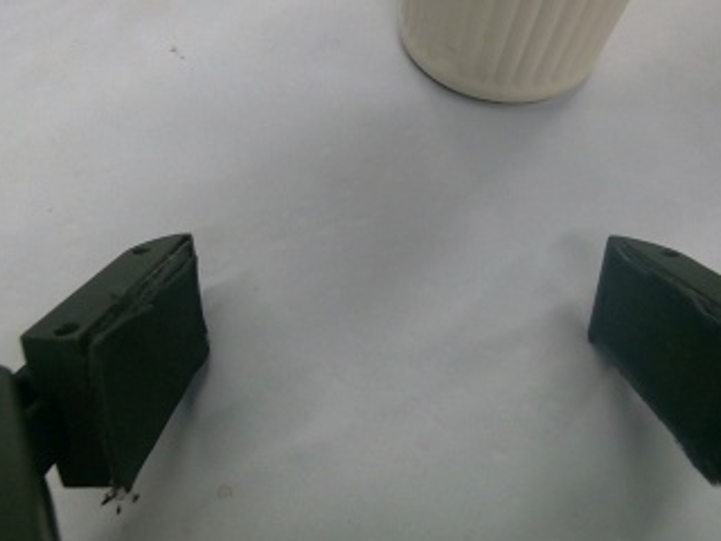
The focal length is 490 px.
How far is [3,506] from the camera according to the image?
0.04 m

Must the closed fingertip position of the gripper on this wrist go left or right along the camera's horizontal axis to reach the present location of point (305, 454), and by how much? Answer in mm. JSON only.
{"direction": "left", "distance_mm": 22}

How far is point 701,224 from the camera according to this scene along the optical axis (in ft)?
0.38

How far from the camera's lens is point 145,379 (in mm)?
69

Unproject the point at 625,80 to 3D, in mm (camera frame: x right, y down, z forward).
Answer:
(73, -53, 133)

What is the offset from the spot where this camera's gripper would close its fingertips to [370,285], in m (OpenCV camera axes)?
(-0.010, -0.003, -0.005)

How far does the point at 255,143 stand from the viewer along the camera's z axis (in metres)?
0.12

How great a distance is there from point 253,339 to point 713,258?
10.5cm

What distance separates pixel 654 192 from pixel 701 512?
0.232 feet

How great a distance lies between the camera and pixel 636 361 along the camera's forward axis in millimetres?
72

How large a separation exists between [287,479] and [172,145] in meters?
0.08

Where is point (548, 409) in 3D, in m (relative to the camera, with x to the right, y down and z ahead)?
(0.037, 0.028, 0.096)

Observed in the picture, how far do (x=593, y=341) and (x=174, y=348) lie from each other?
0.267ft

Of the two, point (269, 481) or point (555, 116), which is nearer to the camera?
point (269, 481)

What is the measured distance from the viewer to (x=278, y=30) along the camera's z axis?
0.14m

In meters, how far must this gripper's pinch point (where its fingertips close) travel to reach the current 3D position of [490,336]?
0.02

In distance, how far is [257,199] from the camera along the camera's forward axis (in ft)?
0.38

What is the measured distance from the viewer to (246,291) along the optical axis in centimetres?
10.6

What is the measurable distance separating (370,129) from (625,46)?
0.262 feet

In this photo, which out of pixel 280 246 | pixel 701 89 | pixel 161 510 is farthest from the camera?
pixel 701 89

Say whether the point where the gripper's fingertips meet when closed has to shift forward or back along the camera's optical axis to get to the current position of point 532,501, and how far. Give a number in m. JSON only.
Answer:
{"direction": "back", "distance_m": 0.023}

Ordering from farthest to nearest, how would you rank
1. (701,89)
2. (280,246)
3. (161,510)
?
1. (701,89)
2. (280,246)
3. (161,510)

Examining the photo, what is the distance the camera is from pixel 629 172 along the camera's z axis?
0.394ft

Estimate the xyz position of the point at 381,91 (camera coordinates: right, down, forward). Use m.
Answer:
(0.006, -0.048, 0.130)

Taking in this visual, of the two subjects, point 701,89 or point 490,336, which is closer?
point 490,336

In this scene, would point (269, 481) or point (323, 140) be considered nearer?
point (269, 481)

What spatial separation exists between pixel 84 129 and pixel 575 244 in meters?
0.12
